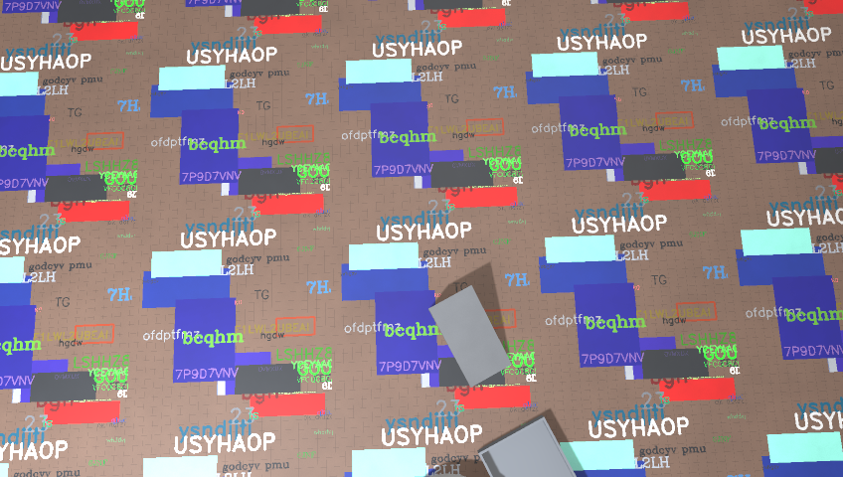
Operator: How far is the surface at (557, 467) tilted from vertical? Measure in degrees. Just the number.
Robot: 90
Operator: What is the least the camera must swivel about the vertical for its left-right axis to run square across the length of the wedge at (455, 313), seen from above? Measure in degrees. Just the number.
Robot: 28
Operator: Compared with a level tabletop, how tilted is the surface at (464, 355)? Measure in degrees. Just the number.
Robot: 20
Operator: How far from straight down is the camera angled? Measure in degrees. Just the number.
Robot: 9
